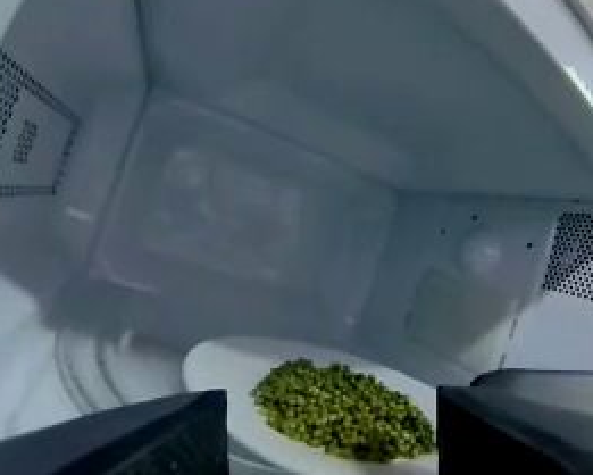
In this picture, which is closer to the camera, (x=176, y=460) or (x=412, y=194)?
(x=176, y=460)

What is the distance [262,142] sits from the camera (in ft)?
1.077

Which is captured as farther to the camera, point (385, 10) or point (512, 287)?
point (512, 287)

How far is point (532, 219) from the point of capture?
8.71 inches

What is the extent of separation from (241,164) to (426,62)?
228mm

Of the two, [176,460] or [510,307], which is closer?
[176,460]

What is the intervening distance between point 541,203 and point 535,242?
30 mm

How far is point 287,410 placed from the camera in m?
0.143

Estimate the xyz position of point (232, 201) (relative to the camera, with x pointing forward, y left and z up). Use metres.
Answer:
(0.333, 0.062, 0.035)

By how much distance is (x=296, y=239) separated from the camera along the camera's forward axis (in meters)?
0.361

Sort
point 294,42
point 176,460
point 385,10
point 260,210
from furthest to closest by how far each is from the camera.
1. point 260,210
2. point 294,42
3. point 385,10
4. point 176,460

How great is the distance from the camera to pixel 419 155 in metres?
0.256

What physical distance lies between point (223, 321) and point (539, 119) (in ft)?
1.024

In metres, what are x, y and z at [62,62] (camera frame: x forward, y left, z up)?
(0.133, 0.108, 0.078)

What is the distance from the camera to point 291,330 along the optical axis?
367 millimetres

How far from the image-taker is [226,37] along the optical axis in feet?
0.547

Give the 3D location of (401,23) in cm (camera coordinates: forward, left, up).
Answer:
(10.9, -3.7, 7.8)

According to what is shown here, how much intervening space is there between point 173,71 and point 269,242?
0.605 feet

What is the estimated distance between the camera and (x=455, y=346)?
25.5 cm

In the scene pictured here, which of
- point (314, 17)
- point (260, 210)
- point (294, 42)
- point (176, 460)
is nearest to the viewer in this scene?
point (176, 460)

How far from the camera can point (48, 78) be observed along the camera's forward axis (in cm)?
13.6

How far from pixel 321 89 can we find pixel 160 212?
19.2cm

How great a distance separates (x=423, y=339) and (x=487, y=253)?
97 mm
